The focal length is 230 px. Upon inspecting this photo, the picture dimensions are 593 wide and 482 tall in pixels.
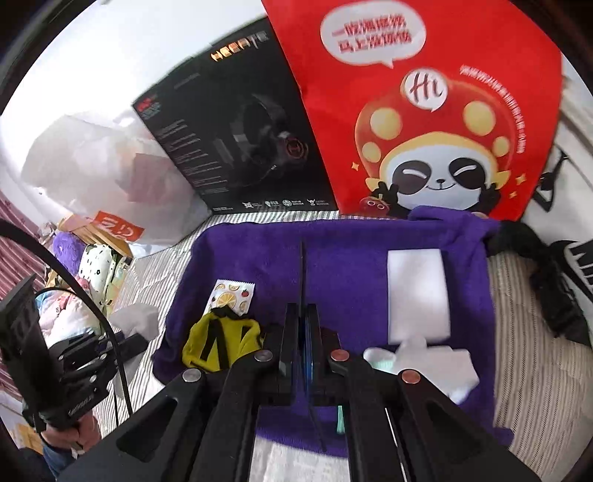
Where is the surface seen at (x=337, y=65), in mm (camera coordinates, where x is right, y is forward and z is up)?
(27, 126, 139)

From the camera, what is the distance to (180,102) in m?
0.181

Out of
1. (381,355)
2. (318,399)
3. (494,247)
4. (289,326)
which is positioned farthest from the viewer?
(494,247)

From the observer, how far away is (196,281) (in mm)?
269

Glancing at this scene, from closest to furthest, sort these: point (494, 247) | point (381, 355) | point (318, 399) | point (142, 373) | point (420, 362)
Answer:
1. point (318, 399)
2. point (420, 362)
3. point (381, 355)
4. point (494, 247)
5. point (142, 373)

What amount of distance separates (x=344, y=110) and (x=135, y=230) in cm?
33.5

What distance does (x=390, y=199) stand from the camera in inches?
8.50

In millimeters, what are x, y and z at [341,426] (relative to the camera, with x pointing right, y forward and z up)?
(33, 144, -142)

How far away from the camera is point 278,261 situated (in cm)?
25.9

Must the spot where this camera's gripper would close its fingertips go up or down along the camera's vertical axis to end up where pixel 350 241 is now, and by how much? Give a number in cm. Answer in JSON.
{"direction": "up", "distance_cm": 4.6}

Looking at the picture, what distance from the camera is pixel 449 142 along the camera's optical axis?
0.141 m

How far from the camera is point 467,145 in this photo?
0.135 m

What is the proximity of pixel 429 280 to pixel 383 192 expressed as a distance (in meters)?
0.098

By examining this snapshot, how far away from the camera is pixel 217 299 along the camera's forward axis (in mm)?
261

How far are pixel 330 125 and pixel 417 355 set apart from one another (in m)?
0.194

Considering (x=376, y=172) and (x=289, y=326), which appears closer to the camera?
(x=289, y=326)

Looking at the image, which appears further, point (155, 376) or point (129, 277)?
point (129, 277)

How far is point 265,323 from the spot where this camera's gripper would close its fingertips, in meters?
0.111

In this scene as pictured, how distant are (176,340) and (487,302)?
31.7 cm

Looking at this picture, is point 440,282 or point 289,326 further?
point 440,282

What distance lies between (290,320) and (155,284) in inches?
13.34

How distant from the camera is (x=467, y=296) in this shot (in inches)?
6.49

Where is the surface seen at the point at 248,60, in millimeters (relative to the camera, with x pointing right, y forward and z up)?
(-44, 137, 160)

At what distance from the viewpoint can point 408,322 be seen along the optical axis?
0.156 m

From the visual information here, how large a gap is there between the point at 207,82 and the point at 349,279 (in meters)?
0.242

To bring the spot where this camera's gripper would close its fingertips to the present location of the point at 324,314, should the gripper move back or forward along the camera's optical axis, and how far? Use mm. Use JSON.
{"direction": "forward", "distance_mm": 85}

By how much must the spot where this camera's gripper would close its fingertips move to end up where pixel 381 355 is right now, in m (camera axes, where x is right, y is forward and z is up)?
(0.060, 0.025, -0.043)
